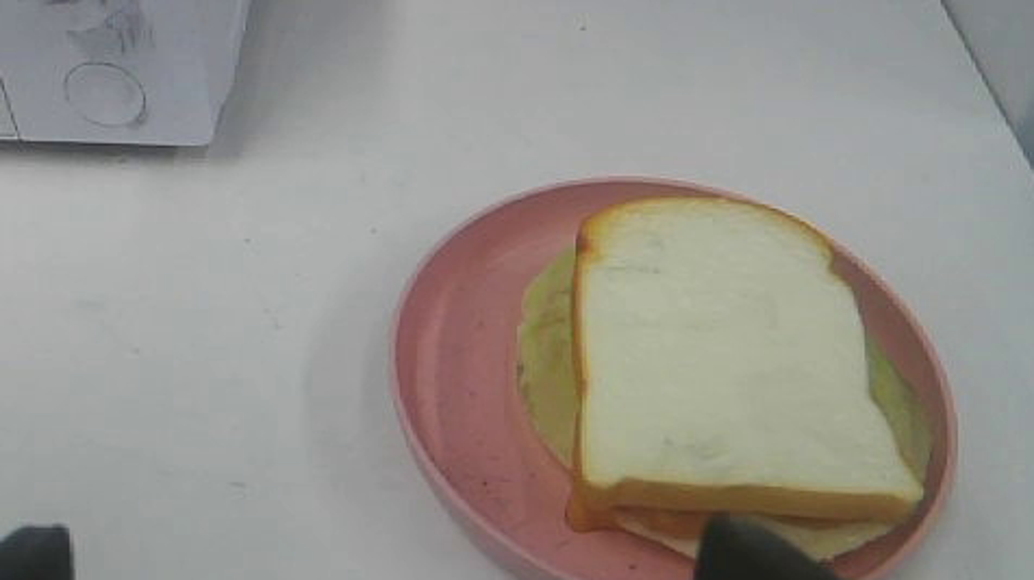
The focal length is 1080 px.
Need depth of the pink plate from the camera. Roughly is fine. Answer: 42cm
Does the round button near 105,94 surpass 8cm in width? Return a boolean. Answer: false
